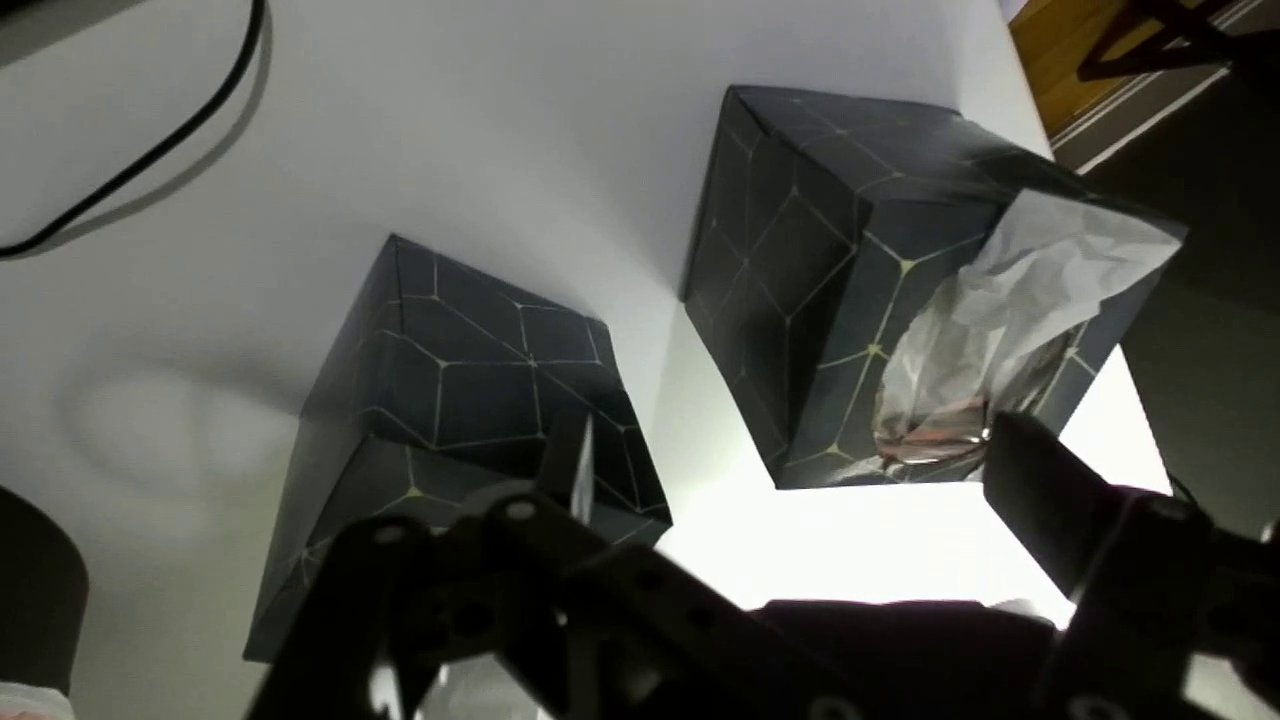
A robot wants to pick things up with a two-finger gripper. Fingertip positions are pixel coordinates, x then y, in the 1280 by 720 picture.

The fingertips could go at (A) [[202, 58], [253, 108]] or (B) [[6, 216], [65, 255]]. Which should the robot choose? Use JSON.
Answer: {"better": "A", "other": "off_balance"}

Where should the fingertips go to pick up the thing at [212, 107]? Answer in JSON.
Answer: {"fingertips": [[105, 131], [173, 186]]}

